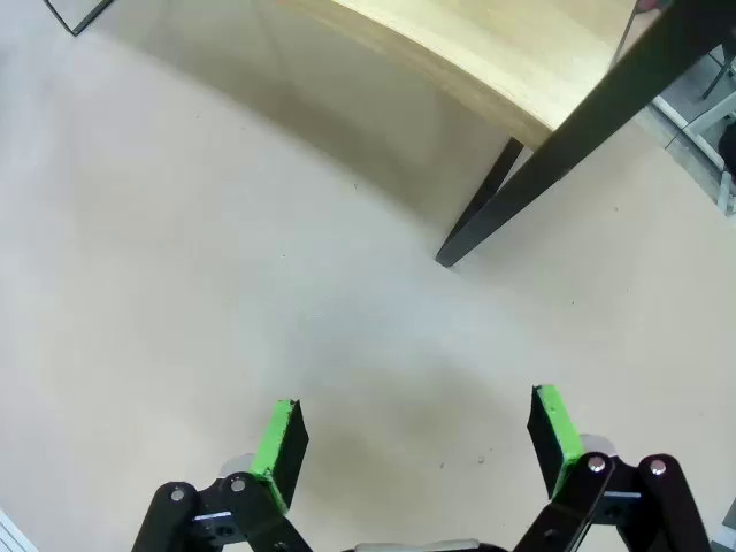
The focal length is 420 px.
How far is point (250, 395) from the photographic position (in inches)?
9.43

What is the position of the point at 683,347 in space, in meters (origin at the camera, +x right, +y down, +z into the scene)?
(0.237, 0.043, 0.241)

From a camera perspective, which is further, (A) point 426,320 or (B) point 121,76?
(B) point 121,76

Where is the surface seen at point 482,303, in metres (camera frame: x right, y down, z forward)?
(0.074, 0.009, 0.247)

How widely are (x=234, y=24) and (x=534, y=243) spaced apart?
0.28 m

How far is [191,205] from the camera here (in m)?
0.26

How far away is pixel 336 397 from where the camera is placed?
9.41 inches

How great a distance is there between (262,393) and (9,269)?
0.24 meters

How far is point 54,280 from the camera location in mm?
251

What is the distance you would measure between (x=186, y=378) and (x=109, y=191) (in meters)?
0.15

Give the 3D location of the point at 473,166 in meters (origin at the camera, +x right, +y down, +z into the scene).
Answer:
(0.074, -0.080, 0.260)

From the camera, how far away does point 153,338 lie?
245 mm

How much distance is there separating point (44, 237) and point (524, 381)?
35.7 centimetres

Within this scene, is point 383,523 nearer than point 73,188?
Yes

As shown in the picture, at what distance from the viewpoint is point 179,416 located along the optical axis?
0.780 ft

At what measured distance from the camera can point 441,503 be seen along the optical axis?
0.751 ft

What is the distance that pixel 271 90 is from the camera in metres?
0.27

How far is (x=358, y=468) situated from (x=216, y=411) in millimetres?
92

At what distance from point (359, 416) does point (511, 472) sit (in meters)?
0.10

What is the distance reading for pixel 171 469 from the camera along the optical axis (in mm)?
233

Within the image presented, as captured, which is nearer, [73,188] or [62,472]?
[62,472]
